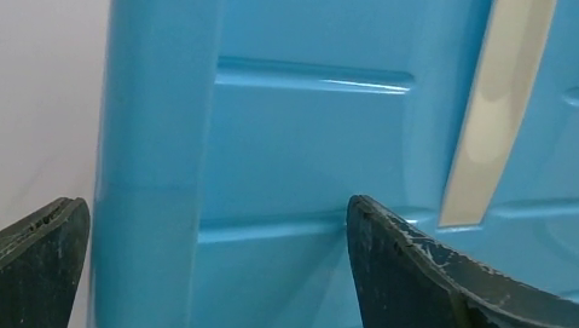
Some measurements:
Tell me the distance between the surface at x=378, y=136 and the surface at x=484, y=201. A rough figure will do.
roughly 5 centimetres
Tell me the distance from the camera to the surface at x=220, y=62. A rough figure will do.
Somewhere near 13 centimetres.
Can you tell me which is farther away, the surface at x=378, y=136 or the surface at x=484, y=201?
The surface at x=484, y=201 is the farther one.
